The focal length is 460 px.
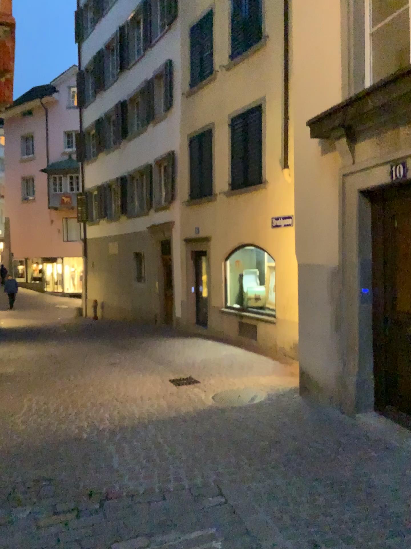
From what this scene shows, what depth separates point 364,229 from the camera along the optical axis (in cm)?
468

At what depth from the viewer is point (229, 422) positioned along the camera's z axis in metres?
4.62

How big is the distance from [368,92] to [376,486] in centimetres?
320

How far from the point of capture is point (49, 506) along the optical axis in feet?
9.99

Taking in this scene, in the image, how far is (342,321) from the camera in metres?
4.90

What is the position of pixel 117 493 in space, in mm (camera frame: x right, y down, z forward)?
(-608, 1571, 3195)

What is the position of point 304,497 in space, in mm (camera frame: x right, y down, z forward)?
(659, 1517, 3027)

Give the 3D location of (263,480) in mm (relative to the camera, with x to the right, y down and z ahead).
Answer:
(426, 1534, 3309)

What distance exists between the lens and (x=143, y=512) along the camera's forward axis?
2.91 metres

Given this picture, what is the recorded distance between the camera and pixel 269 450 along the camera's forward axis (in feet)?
12.7

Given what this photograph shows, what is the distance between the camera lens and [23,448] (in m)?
4.09

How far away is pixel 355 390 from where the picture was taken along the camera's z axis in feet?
15.8

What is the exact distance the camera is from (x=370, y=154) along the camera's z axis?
4406 mm

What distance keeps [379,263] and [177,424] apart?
261cm
